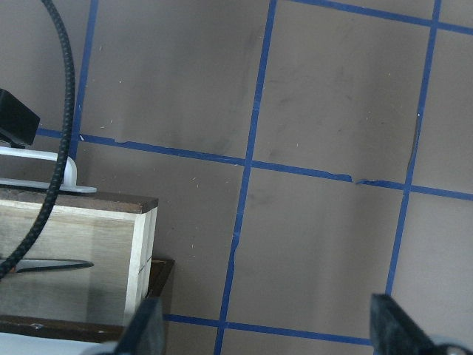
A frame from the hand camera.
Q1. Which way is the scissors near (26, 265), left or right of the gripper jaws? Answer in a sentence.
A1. For alignment with the scissors near (26, 265), the direction of travel is left.

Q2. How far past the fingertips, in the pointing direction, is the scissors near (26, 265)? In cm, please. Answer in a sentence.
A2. For the fingertips to be even with the scissors near (26, 265), the arm must advance 19.5 cm.

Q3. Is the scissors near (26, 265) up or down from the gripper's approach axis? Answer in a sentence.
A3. For pointing at the scissors near (26, 265), the required vertical shift in gripper coordinates is down.

